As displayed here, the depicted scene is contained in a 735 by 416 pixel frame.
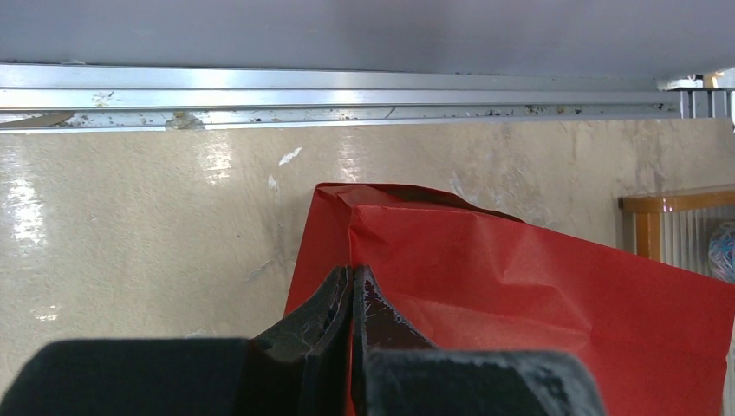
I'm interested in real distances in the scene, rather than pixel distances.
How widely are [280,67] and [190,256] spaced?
0.130m

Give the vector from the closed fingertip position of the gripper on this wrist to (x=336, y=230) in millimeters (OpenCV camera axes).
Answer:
(-9, -15, 17)

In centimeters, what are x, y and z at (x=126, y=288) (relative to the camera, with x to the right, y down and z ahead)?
(-11.8, 3.7, 17.7)

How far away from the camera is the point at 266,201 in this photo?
199mm

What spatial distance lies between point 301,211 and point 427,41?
0.128 metres

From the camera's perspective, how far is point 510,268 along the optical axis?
7.16 inches

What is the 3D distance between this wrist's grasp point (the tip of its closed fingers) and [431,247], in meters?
0.043

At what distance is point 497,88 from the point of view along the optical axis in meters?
0.281

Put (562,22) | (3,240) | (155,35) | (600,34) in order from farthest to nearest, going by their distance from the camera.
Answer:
(600,34)
(562,22)
(155,35)
(3,240)

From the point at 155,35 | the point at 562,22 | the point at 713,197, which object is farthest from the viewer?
the point at 713,197

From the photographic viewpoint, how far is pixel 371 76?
25.2 centimetres

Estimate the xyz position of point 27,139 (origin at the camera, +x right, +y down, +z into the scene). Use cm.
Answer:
(-15.2, -3.2, 16.3)

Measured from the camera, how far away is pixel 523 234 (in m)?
0.187

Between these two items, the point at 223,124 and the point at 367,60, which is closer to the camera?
the point at 223,124

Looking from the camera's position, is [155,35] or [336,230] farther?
[155,35]

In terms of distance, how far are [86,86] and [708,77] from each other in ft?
1.682

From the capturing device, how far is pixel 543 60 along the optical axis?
0.901 ft

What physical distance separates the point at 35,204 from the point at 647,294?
0.999ft

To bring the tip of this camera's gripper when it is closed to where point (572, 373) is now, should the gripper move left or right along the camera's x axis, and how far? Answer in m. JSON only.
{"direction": "right", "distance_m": 0.024}

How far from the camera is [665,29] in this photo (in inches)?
9.66

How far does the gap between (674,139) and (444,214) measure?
0.273m

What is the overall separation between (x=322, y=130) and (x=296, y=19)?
5.7 cm

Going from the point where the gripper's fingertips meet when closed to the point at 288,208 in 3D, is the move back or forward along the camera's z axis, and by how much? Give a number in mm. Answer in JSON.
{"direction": "forward", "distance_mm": 55}

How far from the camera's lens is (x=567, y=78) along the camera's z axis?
1.008 feet

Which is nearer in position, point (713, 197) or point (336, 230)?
point (336, 230)

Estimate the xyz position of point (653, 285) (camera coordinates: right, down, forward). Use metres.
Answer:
(0.153, 0.040, 0.201)

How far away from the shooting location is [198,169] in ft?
0.614
